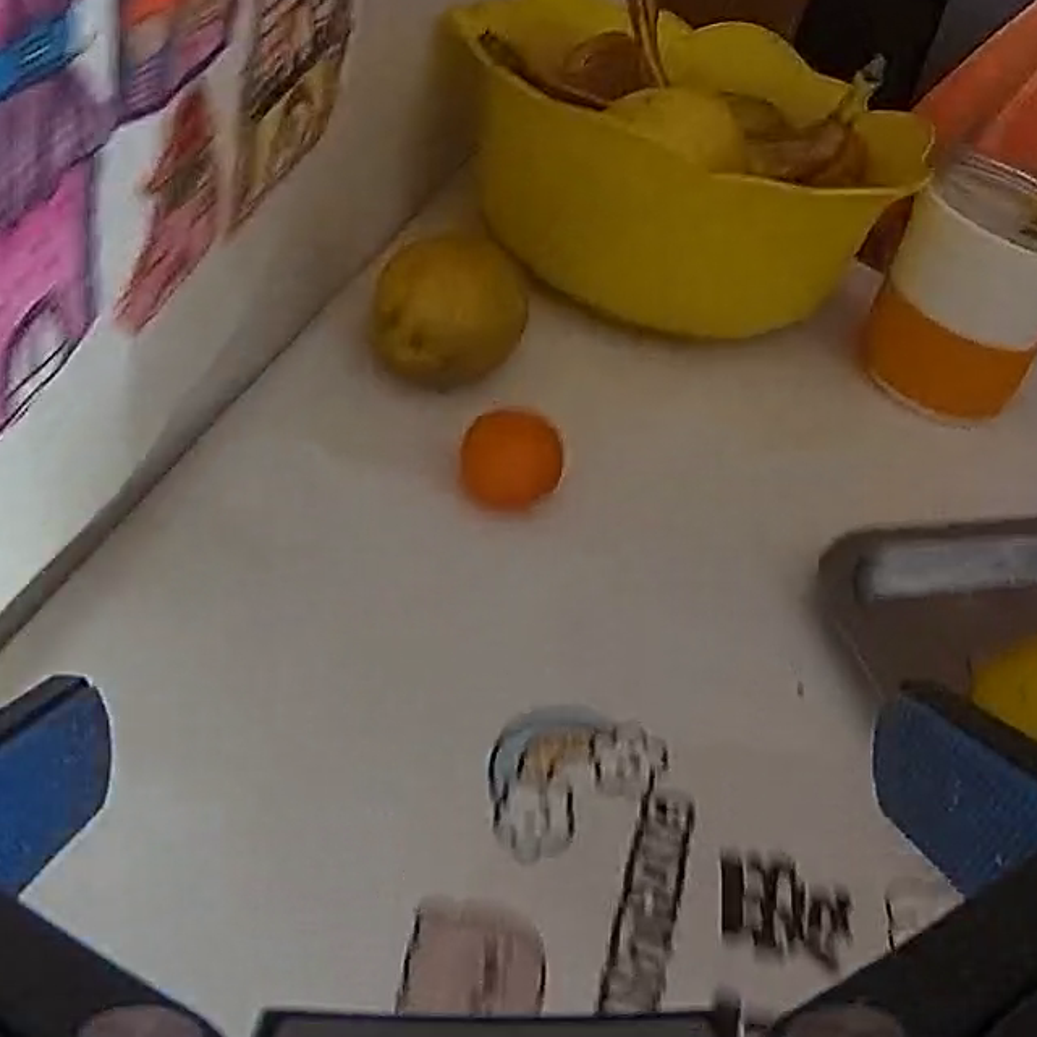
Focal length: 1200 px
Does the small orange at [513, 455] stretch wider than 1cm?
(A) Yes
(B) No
(A)
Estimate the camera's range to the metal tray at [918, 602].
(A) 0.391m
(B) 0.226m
(A)
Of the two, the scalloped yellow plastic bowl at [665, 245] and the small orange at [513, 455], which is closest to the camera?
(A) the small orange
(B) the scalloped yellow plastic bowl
(A)
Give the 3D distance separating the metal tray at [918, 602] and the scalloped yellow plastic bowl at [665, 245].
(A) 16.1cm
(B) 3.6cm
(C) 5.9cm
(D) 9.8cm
(A)
